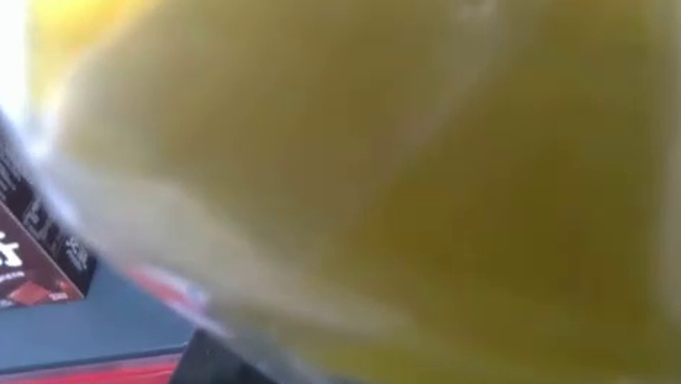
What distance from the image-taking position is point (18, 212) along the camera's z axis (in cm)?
27.9

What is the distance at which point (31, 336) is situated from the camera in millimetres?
317

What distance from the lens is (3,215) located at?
27.3 centimetres

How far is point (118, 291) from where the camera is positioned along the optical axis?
340 mm

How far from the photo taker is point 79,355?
1.004 feet

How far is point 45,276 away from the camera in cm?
31.5

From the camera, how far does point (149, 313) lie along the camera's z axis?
0.324m

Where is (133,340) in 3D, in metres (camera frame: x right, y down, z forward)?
(-0.134, 0.097, 0.311)

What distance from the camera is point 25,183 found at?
286mm

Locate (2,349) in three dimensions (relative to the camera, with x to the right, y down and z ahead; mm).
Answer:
(-219, 102, 311)

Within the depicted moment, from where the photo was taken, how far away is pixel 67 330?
319 mm
